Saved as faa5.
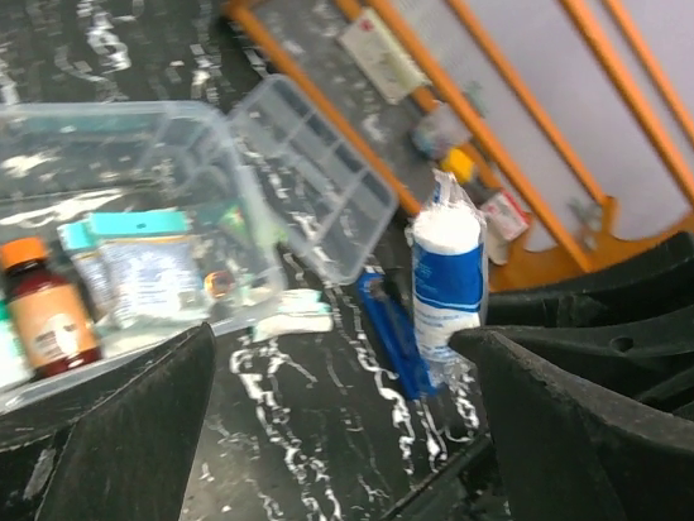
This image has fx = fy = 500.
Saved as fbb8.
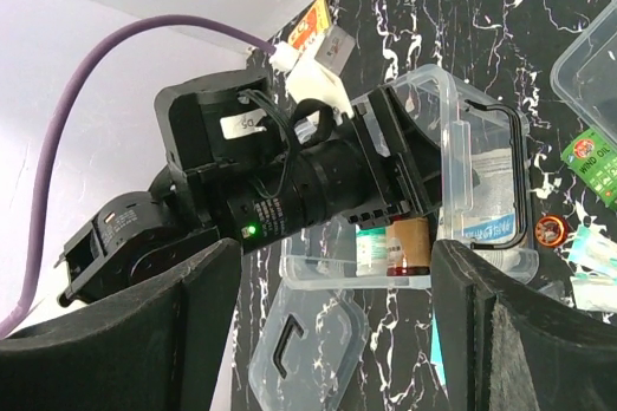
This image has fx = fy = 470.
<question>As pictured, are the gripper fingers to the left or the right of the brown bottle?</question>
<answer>left</answer>
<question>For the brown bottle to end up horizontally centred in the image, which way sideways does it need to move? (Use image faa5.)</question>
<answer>right</answer>
